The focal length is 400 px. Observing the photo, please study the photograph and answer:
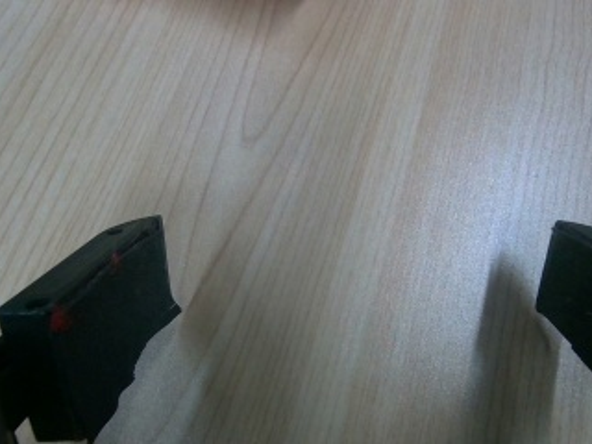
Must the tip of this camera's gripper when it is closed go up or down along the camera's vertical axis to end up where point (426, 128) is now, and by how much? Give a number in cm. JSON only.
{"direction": "up", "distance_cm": 3.5}

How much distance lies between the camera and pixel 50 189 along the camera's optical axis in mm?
122

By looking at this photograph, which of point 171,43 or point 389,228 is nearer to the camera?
point 389,228

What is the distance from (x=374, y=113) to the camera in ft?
0.395

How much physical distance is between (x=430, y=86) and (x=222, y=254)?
3.16 inches

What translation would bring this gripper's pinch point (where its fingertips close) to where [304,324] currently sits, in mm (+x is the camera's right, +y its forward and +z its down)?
(-13, -10, 19)

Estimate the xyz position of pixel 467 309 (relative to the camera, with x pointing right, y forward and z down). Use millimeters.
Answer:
(44, 101, 23)

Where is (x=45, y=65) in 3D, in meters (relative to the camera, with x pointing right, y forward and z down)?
(-0.083, 0.137, -0.052)

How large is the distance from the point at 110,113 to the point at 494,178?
0.118 m

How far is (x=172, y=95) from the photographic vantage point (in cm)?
12.9

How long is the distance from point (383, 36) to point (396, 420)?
11.3 cm

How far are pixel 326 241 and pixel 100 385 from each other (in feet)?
0.203

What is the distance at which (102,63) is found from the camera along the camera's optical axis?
0.135 metres

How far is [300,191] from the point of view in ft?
0.376

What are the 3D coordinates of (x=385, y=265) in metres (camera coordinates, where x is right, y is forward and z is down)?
(0.024, 0.106, 0.012)

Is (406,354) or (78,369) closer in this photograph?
(78,369)

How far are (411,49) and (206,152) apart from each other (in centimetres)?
7.3

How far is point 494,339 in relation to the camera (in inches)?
3.87

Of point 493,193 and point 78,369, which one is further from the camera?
point 493,193

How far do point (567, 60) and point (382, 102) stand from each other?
60 mm

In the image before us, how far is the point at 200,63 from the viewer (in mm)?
132

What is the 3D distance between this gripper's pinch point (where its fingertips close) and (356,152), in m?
0.028

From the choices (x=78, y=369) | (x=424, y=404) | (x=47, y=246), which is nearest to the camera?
(x=78, y=369)

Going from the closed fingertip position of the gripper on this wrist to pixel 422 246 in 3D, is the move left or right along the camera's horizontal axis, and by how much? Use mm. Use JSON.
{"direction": "right", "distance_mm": 19}

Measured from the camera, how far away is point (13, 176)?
0.125m

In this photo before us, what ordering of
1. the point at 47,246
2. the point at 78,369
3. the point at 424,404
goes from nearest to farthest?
the point at 78,369, the point at 424,404, the point at 47,246

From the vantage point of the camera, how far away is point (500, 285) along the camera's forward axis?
10.2 centimetres
